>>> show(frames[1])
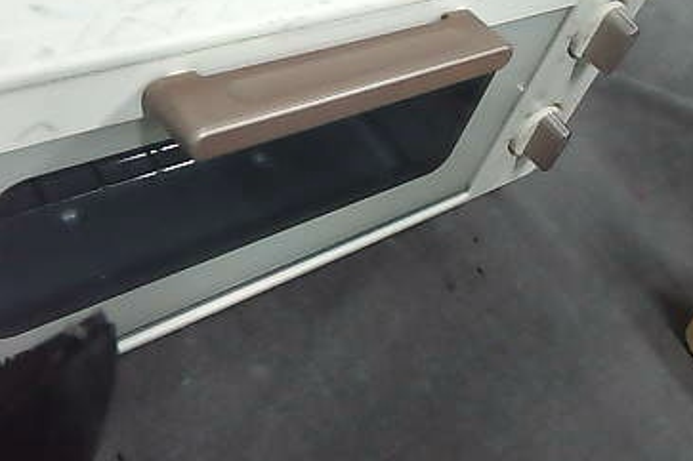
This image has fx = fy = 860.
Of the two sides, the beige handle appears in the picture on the left.
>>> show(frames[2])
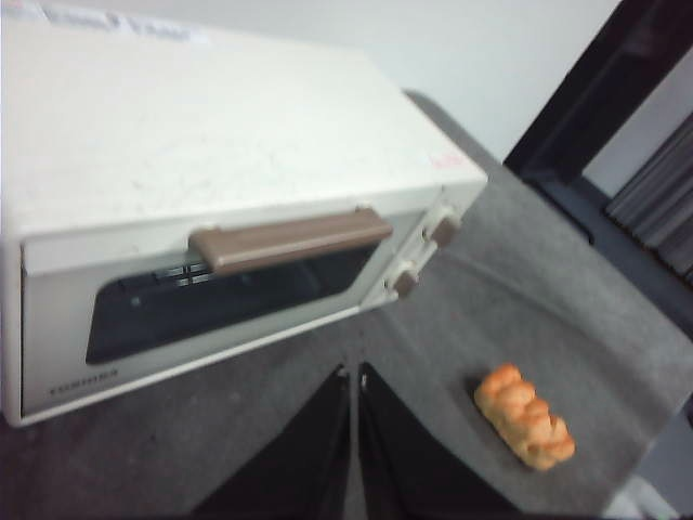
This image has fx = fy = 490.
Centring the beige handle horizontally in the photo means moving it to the right.
